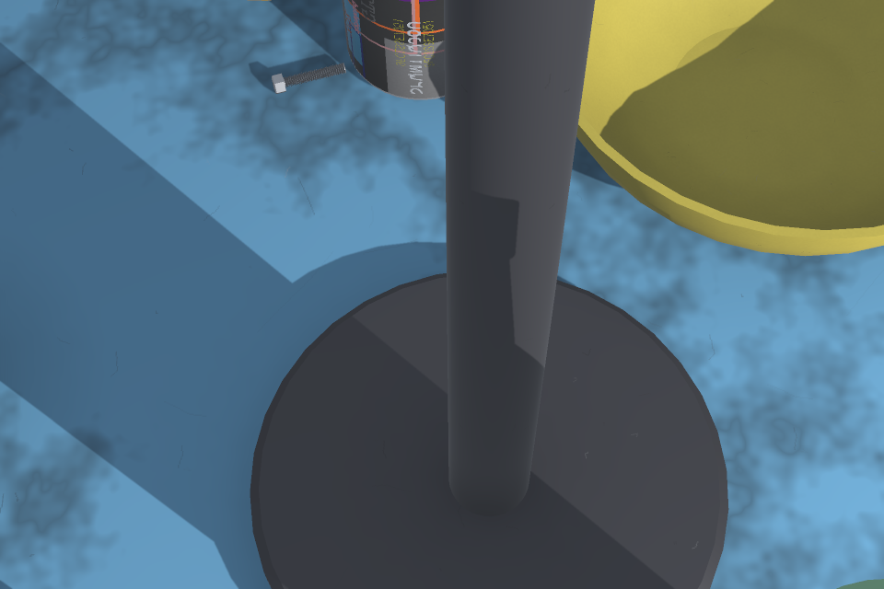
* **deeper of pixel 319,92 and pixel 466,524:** pixel 319,92
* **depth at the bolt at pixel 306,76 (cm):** 51.3
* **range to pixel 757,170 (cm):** 49.4
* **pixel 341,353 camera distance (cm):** 45.4
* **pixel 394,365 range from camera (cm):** 45.2
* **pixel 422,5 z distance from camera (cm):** 46.1
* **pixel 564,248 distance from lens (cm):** 48.6
